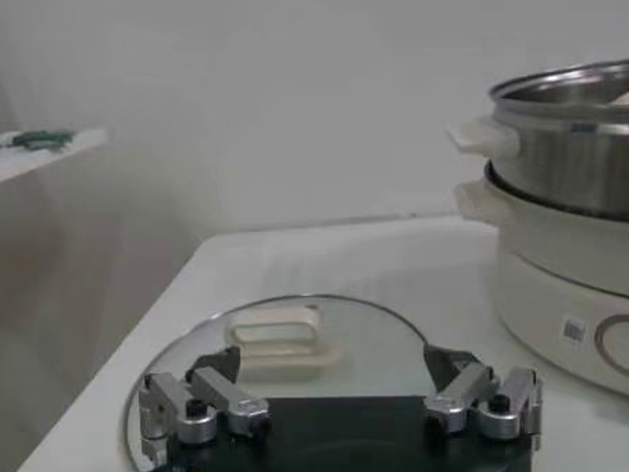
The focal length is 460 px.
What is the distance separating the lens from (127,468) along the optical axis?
1.131 feet

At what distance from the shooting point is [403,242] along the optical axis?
0.665 meters

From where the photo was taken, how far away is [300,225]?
772mm

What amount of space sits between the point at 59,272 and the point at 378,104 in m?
0.671

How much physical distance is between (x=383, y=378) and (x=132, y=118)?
583 mm

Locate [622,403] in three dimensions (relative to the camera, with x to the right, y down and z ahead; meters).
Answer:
(0.234, 0.127, 0.343)

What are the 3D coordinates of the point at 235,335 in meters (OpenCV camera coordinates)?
(-0.071, 0.088, 0.404)

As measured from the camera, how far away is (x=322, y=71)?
2.212ft

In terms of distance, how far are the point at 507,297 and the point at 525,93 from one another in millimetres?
206

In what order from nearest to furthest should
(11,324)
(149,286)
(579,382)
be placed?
1. (579,382)
2. (149,286)
3. (11,324)

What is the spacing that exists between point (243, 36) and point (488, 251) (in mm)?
460

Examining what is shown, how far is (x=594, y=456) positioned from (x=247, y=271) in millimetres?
452

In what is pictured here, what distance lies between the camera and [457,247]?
62.3 centimetres

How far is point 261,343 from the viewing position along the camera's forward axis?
405mm

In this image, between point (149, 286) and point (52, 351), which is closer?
point (149, 286)

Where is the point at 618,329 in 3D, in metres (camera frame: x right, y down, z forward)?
(0.215, 0.066, 0.320)

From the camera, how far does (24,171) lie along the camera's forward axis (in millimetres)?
490

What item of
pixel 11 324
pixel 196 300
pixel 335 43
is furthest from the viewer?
pixel 11 324

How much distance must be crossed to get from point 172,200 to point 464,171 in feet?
1.582

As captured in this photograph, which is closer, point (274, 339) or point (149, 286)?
point (274, 339)

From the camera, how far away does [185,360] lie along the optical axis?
46.2 cm

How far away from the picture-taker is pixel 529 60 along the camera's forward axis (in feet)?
2.080
